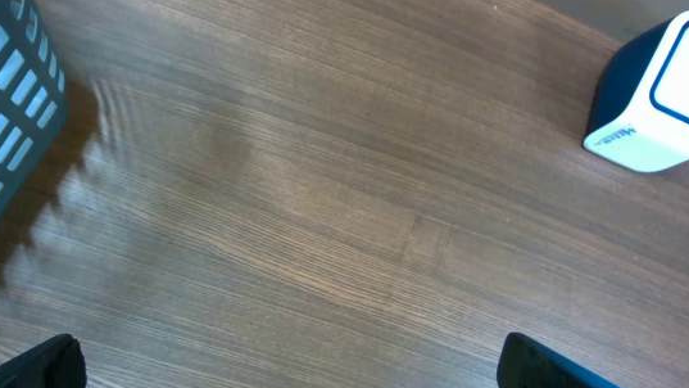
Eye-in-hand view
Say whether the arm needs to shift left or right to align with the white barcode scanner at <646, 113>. right
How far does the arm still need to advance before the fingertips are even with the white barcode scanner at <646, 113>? 11.8 inches
